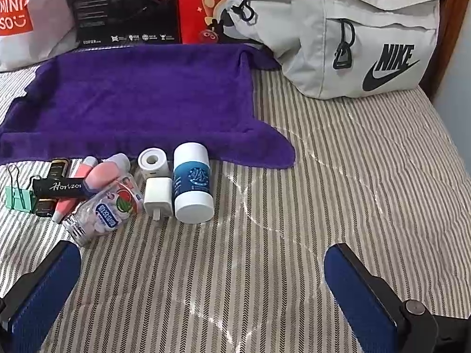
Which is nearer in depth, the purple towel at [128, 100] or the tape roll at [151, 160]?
the tape roll
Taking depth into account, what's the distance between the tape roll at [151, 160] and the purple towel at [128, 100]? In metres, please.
0.143 m
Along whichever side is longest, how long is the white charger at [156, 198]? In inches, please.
1.6 in
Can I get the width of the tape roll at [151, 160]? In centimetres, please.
2.9 cm
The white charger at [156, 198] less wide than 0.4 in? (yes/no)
no
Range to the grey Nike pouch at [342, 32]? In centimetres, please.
30.4 cm
